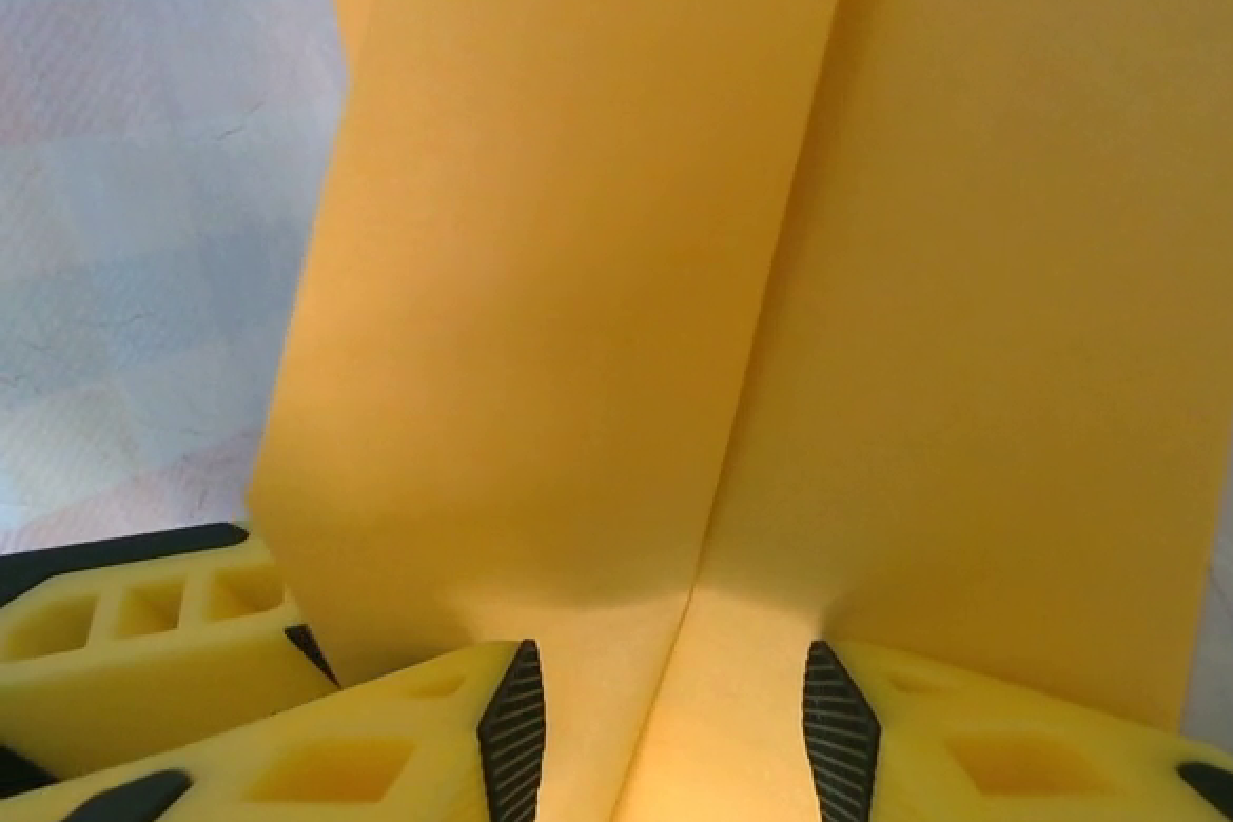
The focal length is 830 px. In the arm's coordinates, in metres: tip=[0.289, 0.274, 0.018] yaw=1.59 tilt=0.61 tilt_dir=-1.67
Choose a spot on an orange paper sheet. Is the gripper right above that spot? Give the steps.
Orange paper sheet: pixel (593, 49)
Going straight down, the gripper lands at: (718, 636)
Gap right in the image: about -0.009 m
Gap up in the image: about 0.066 m
Image right, in the arm's axes = (cos(yaw), sin(yaw)) = (cos(1.59), sin(1.59)) = (-0.019, 1.000)
Image up, in the arm's axes = (-sin(yaw), cos(yaw)) = (-1.000, -0.019)
Move = gap right * image right + gap up * image up = -0.009 * (-0.019, 1.000) + 0.066 * (-1.000, -0.019) = (-0.066, -0.010) m
Target = tip + move = (0.289, 0.274) + (-0.066, -0.010) = (0.223, 0.264) m
Distance to move = sqrt((-0.066)^2 + (-0.010)^2) = 0.067 m
Lined up (within 0.02 m)? 0.067 >= 0.02, so no
